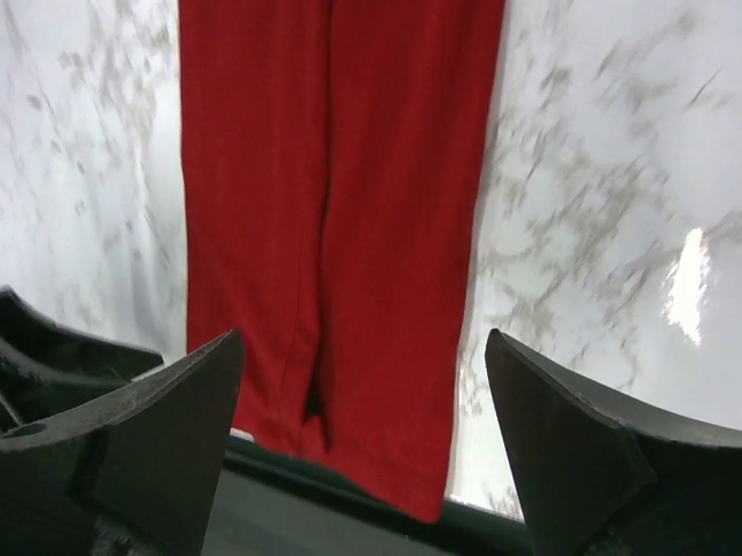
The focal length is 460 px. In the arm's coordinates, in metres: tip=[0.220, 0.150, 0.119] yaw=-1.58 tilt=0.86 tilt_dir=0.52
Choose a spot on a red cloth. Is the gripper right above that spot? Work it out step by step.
Red cloth: pixel (336, 115)
Going straight down, the gripper lands at: (466, 292)
Gap right in the image ≈ -0.076 m
Gap up in the image ≈ 0.097 m
Image right, in the arm's axes = (cos(yaw), sin(yaw)) = (cos(-1.58), sin(-1.58)) = (-0.009, -1.000)
Image up, in the arm's axes = (-sin(yaw), cos(yaw)) = (1.000, -0.009)
Move = gap right × image right + gap up × image up = -0.076 × (-0.009, -1.000) + 0.097 × (1.000, -0.009) = (0.098, 0.075) m
New position = tip + move = (0.220, 0.150) + (0.098, 0.075) = (0.318, 0.225) m
Distance to move = √(0.098² + 0.075²) = 0.123 m
Lined up (within 0.02 m)? 0.123 ≥ 0.02, so no
